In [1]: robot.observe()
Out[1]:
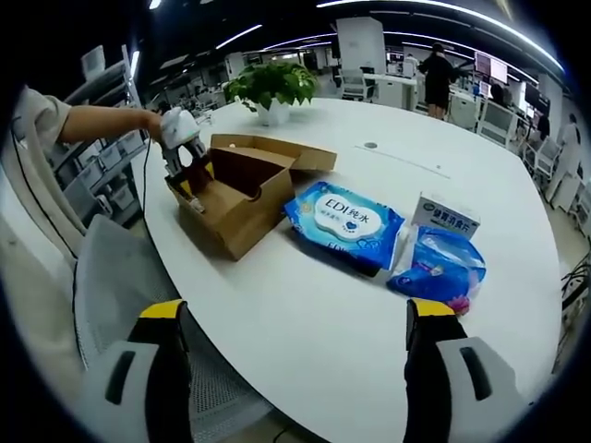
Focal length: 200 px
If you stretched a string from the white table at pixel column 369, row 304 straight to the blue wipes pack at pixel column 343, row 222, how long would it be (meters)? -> 0.125
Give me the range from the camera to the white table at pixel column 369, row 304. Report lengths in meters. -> 0.222
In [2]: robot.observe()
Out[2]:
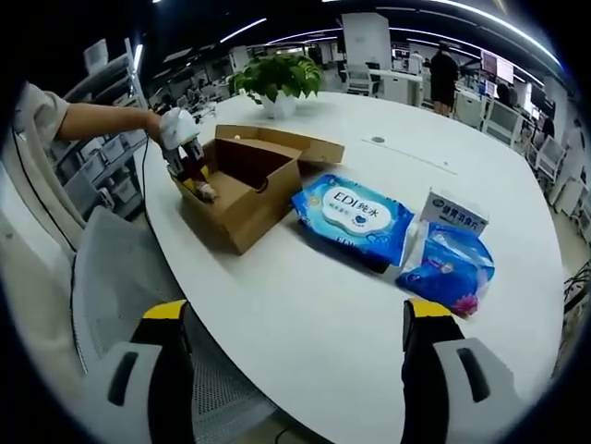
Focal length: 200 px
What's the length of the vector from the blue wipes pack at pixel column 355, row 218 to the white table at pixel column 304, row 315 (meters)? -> 0.149
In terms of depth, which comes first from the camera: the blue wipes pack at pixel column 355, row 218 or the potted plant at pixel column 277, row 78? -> blue wipes pack
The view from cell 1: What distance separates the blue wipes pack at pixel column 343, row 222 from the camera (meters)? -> 0.281
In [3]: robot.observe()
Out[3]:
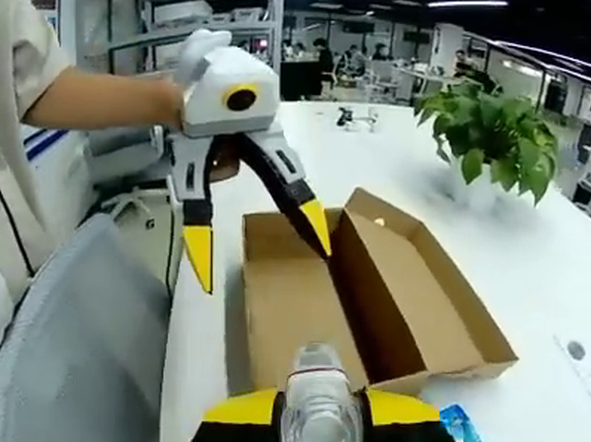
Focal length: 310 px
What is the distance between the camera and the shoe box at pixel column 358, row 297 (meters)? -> 0.399
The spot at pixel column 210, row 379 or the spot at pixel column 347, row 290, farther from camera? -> spot at pixel column 347, row 290
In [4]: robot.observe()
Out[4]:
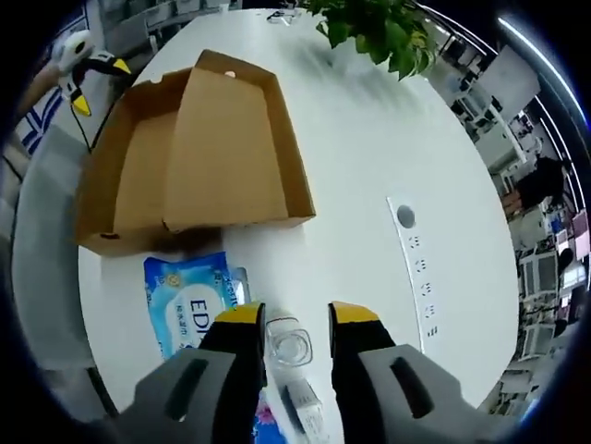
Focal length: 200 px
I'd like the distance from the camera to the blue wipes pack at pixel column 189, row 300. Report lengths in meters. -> 0.171
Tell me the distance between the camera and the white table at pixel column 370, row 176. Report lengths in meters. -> 0.310
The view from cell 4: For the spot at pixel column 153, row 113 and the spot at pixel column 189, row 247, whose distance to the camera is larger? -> spot at pixel column 153, row 113
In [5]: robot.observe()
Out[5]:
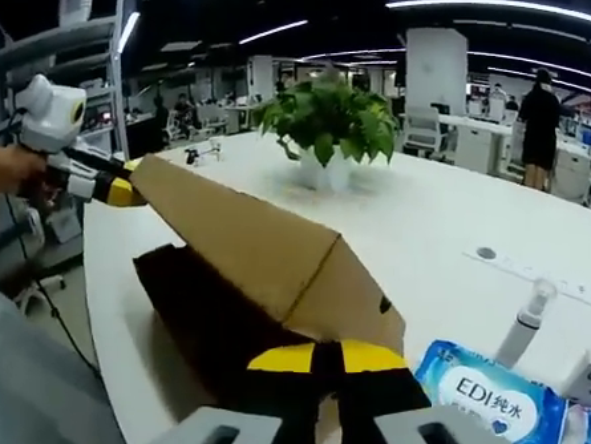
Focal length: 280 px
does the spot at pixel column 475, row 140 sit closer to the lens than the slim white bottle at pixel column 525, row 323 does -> No
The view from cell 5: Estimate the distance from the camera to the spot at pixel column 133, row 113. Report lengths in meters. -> 5.413
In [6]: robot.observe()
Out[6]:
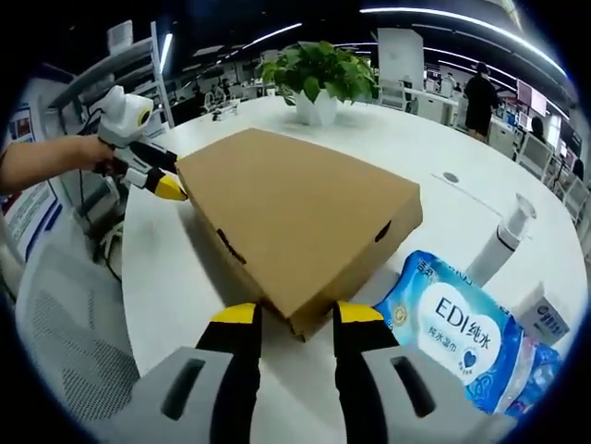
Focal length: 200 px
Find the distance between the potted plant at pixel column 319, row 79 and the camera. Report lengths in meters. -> 0.444
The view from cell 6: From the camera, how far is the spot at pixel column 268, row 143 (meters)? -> 0.251
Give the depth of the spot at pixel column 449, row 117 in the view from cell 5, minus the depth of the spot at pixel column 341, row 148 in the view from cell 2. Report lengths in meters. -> 2.589
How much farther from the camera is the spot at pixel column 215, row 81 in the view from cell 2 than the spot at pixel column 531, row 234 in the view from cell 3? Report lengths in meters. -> 4.232
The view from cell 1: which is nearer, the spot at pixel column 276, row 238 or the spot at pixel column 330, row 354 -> spot at pixel column 330, row 354
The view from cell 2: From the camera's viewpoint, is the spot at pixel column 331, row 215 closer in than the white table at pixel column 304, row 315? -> No
